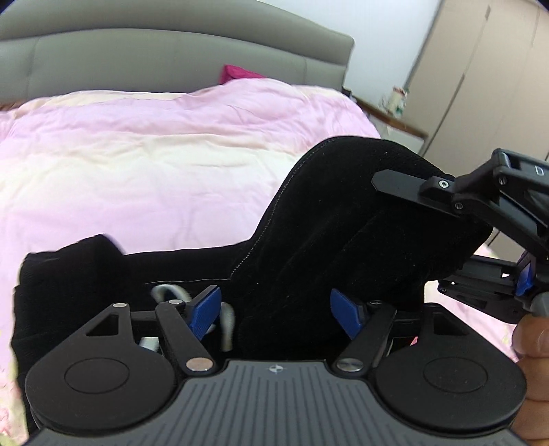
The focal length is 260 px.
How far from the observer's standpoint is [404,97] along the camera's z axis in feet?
4.59

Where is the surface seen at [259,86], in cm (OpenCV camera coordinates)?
(-6.0, -48.0, 78.3)

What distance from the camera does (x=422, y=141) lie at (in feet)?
5.40

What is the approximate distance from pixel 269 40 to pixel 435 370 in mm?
1297

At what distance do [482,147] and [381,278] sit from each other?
1.87 m

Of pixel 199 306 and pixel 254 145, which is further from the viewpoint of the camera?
pixel 254 145

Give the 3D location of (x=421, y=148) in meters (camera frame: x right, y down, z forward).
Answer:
(1.121, -0.612, 1.703)

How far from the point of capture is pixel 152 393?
0.04 metres

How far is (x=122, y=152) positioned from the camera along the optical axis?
426 millimetres

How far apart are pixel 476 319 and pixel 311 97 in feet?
3.06

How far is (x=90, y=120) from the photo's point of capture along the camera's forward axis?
446mm

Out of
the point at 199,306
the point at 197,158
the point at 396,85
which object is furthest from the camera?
the point at 396,85

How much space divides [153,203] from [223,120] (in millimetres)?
347

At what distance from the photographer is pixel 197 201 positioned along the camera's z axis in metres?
0.40

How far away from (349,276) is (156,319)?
0.327 ft

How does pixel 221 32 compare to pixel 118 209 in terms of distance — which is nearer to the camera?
pixel 118 209

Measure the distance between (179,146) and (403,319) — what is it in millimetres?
526

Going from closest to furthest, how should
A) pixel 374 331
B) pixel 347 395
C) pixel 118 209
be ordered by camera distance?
pixel 347 395 < pixel 374 331 < pixel 118 209

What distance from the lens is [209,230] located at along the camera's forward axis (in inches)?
14.22

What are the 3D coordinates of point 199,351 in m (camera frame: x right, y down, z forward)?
(-0.022, 0.036, 0.066)

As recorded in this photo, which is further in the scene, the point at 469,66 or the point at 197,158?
the point at 469,66

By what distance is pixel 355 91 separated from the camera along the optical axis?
1.52m

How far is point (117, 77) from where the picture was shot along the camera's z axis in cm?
70.6
